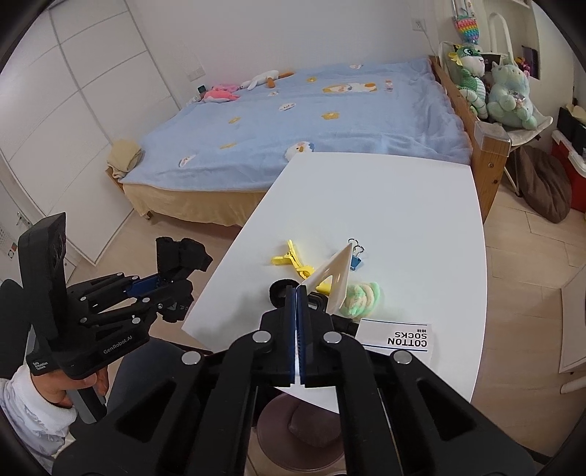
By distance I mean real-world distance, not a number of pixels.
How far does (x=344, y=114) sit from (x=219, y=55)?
1.47 metres

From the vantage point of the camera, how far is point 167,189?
841 mm

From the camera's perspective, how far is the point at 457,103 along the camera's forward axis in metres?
0.44

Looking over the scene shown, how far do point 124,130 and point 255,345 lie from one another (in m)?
2.31

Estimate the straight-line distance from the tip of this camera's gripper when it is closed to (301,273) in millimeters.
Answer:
124

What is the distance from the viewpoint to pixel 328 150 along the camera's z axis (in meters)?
0.51

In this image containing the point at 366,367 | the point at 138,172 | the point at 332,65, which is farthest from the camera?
the point at 332,65

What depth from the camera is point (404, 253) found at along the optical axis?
0.777ft

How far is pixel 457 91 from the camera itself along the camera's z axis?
0.44m

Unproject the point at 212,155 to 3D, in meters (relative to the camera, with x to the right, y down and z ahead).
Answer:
(-0.283, -0.286, 0.721)

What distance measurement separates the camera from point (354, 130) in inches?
20.90

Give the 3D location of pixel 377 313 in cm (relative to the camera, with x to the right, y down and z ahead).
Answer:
(8.5, 7.7, 20.6)

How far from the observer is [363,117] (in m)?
0.64

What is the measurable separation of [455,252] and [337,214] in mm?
167

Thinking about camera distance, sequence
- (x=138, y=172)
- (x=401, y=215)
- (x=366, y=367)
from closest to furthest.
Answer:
1. (x=366, y=367)
2. (x=401, y=215)
3. (x=138, y=172)

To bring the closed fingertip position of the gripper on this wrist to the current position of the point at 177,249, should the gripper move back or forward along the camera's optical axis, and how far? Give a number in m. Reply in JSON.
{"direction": "forward", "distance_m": 0.053}

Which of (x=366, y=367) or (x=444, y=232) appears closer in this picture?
(x=366, y=367)

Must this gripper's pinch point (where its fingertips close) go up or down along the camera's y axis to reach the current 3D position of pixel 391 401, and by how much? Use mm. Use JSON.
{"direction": "down", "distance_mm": 18}

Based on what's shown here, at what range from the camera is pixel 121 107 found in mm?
1356

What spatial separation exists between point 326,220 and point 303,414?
0.55 meters

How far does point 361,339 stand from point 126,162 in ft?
5.13

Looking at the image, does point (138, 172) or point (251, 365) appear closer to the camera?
point (251, 365)

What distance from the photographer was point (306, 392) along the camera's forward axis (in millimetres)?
177

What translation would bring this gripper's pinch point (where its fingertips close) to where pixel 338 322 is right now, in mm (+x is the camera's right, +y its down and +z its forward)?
(42, 44, 71)

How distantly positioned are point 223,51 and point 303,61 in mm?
701

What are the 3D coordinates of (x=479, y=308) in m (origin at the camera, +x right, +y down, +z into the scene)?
(0.194, 0.074, 0.165)

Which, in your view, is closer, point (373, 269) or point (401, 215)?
point (373, 269)
